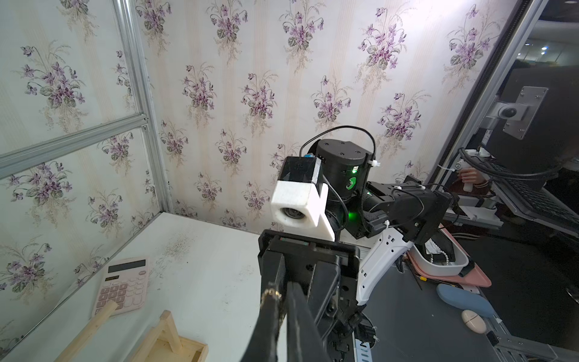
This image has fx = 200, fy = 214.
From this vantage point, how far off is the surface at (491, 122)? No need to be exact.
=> 22 in
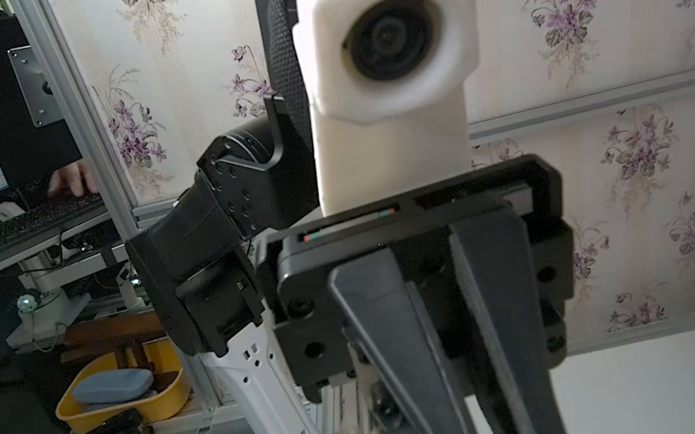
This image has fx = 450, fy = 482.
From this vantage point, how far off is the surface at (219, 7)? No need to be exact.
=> 24 in
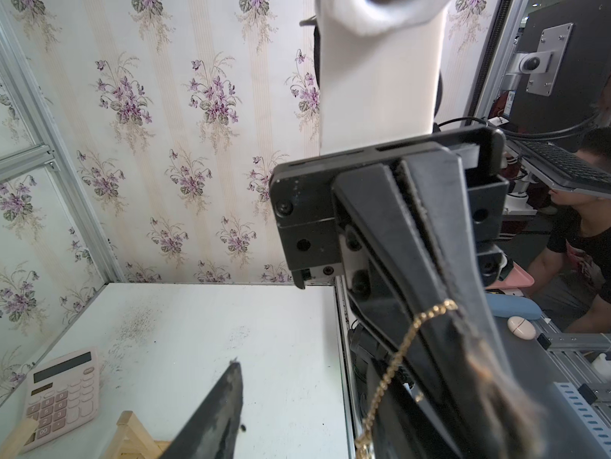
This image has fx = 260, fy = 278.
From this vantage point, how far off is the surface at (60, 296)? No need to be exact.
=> 28 in
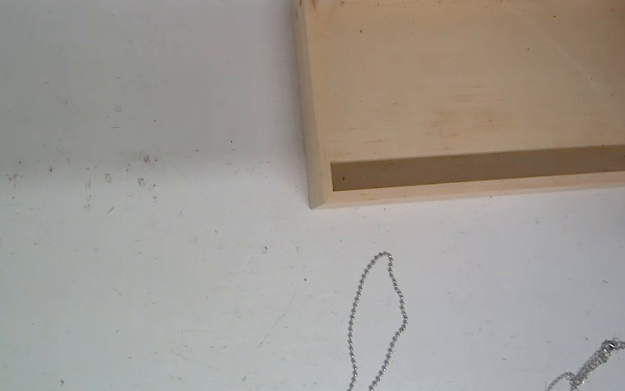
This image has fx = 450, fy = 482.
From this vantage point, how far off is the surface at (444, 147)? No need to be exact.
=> 13 in
